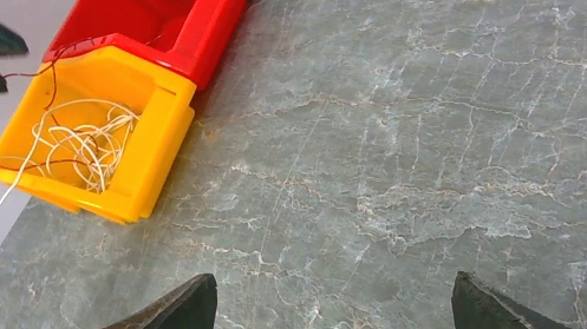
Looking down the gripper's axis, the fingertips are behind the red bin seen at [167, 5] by 40 cm.
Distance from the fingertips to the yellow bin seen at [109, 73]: 32 cm.
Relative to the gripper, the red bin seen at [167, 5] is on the left.
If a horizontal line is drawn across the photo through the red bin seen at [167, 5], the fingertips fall below it.
